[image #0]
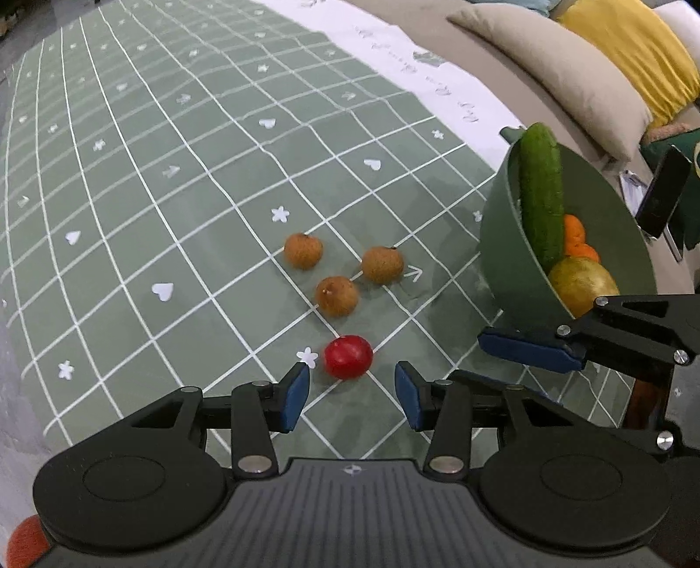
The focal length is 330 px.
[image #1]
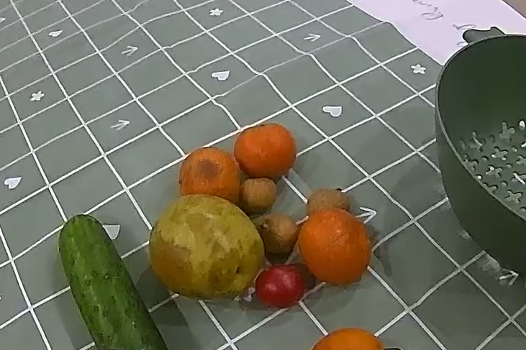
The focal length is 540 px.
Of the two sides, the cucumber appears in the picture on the left.
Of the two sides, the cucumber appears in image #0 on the right.
